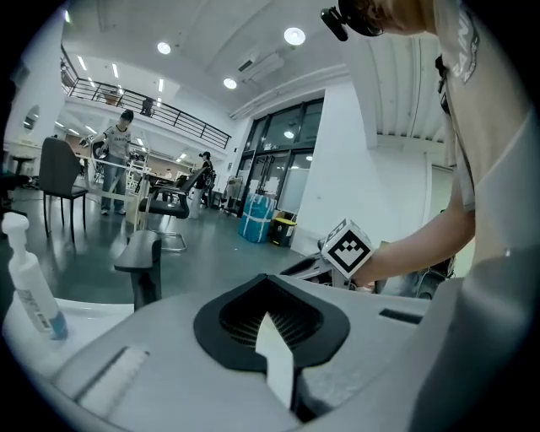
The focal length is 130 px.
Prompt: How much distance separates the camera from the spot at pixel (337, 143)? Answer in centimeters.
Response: roughly 237.8 cm

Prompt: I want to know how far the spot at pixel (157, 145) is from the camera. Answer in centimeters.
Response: roughly 453.7 cm

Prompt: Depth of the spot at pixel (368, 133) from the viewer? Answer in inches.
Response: roughly 63.7 in

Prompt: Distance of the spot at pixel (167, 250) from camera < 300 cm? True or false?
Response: true

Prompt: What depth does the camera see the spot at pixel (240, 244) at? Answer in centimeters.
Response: roughly 211.6 cm

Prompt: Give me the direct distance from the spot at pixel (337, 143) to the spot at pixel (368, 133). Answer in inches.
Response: roughly 31.6 in

